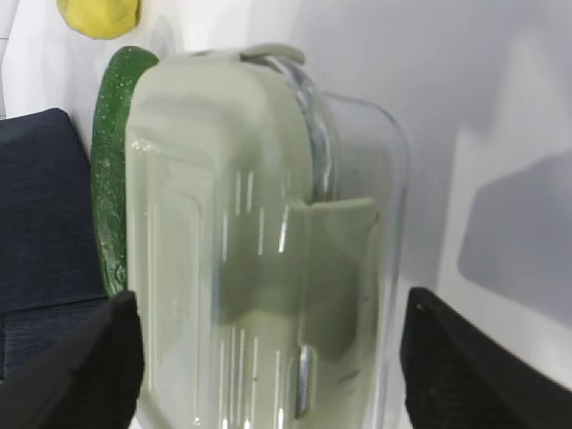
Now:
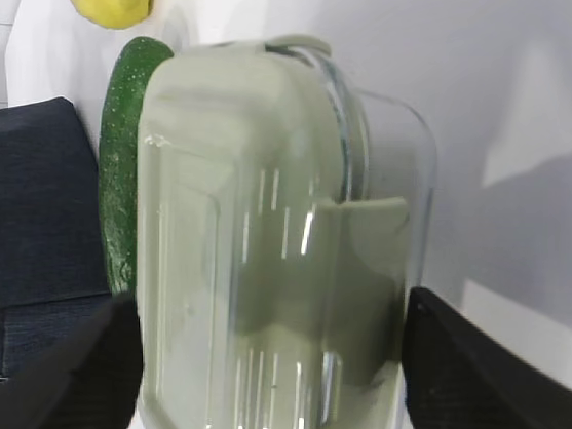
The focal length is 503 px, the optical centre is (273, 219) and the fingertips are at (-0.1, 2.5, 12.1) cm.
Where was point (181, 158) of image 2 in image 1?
[165, 162]
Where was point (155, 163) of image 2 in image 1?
[142, 168]
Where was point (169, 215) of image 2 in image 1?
[157, 217]
